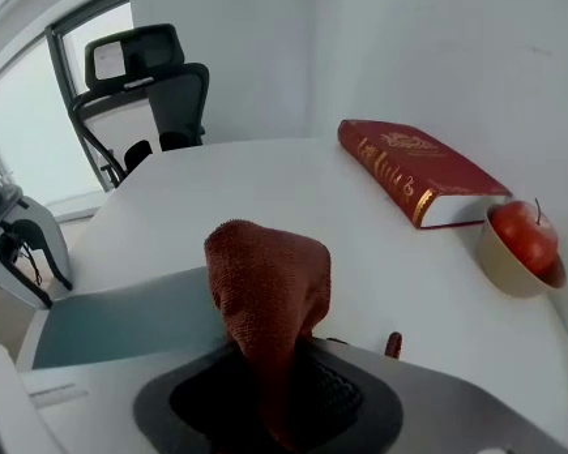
Is distance camera to pixel (x=223, y=90) smaller than 280 cm? (Y/N)
Y
Give me the difference in range between pixel (x=203, y=162) and pixel (x=340, y=269), the first being farther. Give it in centimetres.
~17.3 cm
Is pixel (x=419, y=110) at less than 70 cm from the camera? (Y/N)
Y
Seen from the camera, which is farther off, pixel (x=273, y=155) or pixel (x=340, y=315)?
Pixel (x=273, y=155)
Is pixel (x=349, y=195) nearer than 40 cm to the camera or not? (Y/N)
Y
Based on this photo, what's the distance between pixel (x=223, y=90) and pixel (x=273, y=155)? Give it in centimetres.
~120.5 cm
